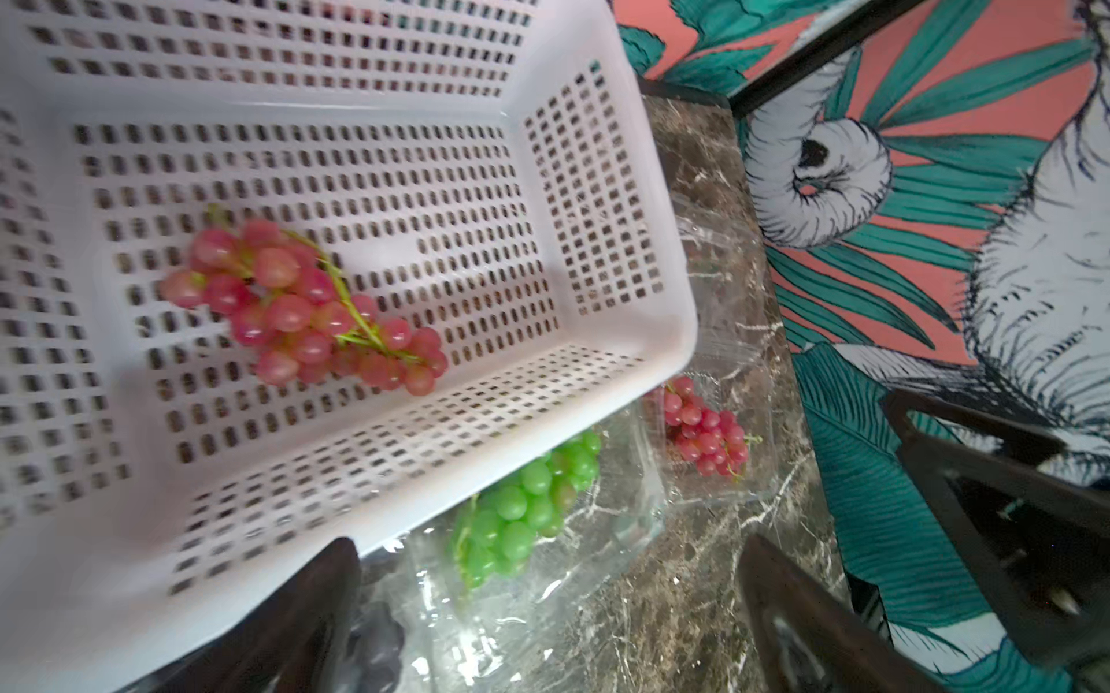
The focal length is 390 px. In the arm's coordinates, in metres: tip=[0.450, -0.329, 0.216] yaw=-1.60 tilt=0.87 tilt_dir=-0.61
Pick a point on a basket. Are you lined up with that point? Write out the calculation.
Basket: pixel (588, 197)
Where the gripper would land if lowered vertically: (434, 503)
Error right in the image ~ 0.125 m
Error up in the image ~ 0.198 m
Image right, in the arm's axes = (cos(yaw), sin(yaw)) = (cos(-1.60), sin(-1.60)) = (-0.029, -1.000)
Image up, in the arm's axes = (-sin(yaw), cos(yaw)) = (1.000, -0.029)
Move = error right * image right + error up * image up = 0.125 * (-0.029, -1.000) + 0.198 * (1.000, -0.029) = (0.194, -0.131) m
New position = tip + move = (0.450, -0.329) + (0.194, -0.131) = (0.644, -0.460) m
Length of the move = sqrt(0.194**2 + (-0.131)**2) = 0.234 m
Lined up (within 0.02 m)? 0.234 >= 0.02, so no
